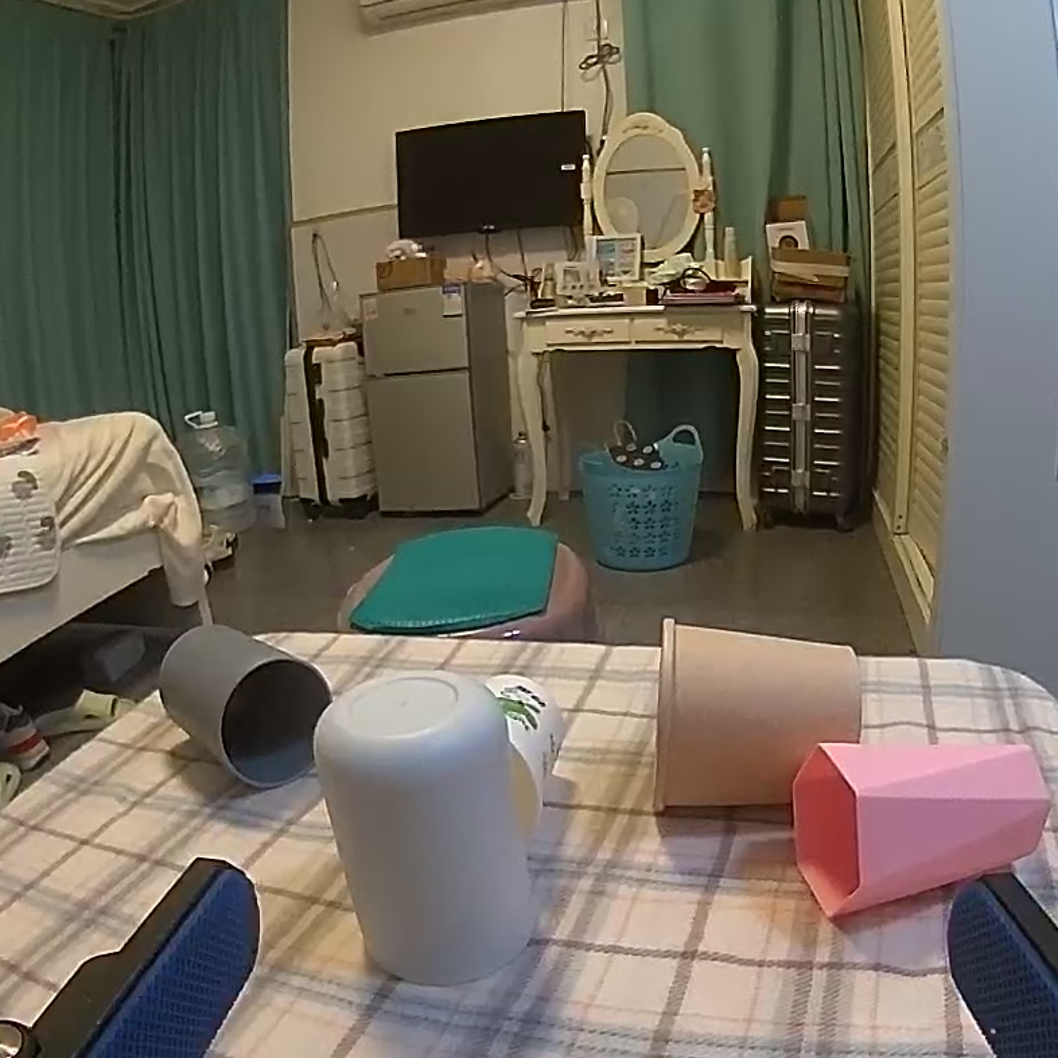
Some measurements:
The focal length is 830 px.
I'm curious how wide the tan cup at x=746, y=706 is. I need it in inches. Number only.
3
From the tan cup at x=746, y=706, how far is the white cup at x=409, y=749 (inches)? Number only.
6
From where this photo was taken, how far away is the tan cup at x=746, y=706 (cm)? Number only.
34
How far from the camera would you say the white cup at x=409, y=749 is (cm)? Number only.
26
